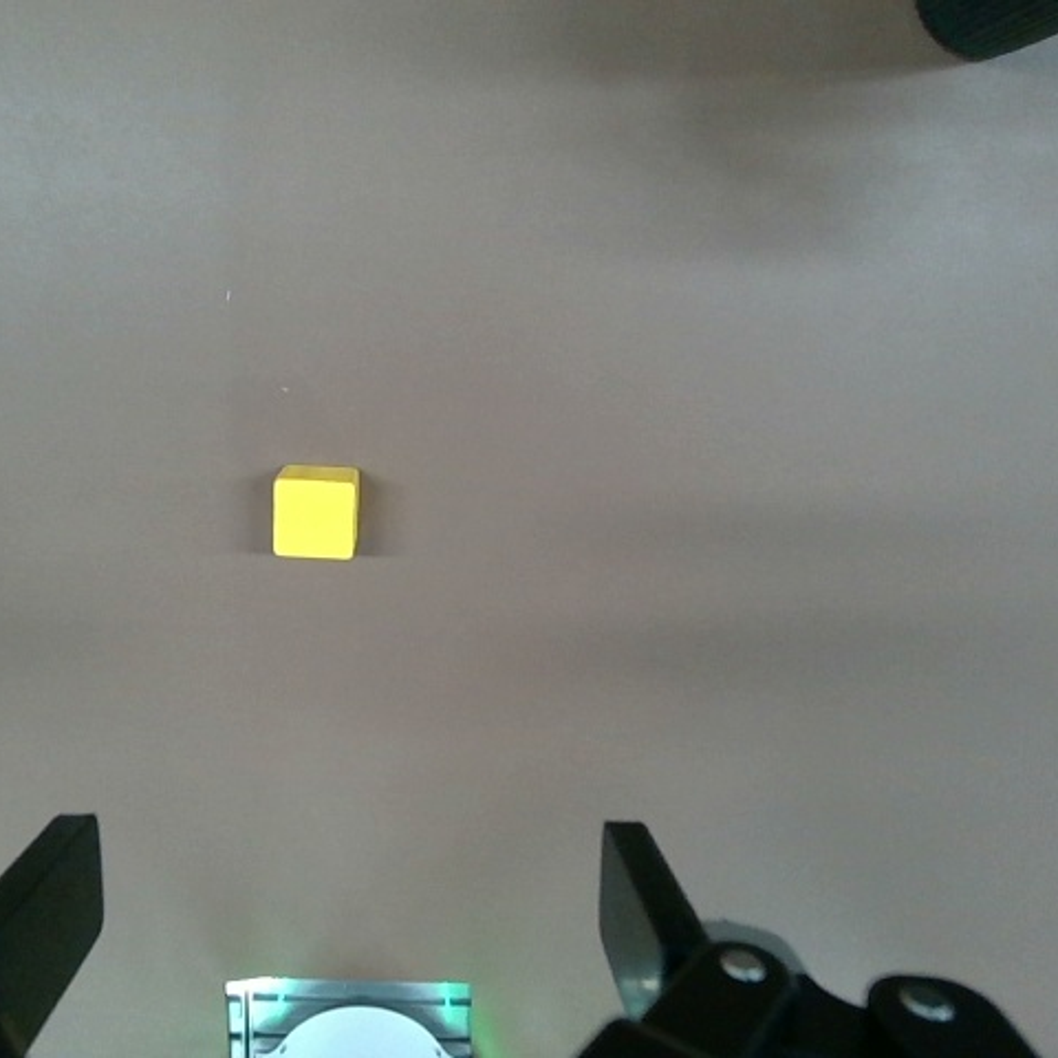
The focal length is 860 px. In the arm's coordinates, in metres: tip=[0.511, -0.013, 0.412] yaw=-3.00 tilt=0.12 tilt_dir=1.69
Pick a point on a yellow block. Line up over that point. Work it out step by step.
Yellow block: at (314, 497)
Where the gripper would land: (394, 473)
Error right in the image ≈ -0.047 m
Error up in the image ≈ -0.005 m
Image right, in the arm's axes = (cos(yaw), sin(yaw)) = (cos(-3.00), sin(-3.00)) = (-0.990, -0.141)
Image up, in the arm's axes = (-sin(yaw), cos(yaw)) = (0.141, -0.990)
Move = error right * image right + error up * image up = -0.047 * (-0.990, -0.141) + (-0.005) * (0.141, -0.990) = (0.046, 0.012) m
Target = tip + move = (0.511, -0.013) + (0.046, 0.012) = (0.557, -0.001) m
Distance to move = sqrt(0.046^2 + 0.012^2) = 0.048 m
Lined up to begin with (within 0.02 m)? 0.048 >= 0.02, so no
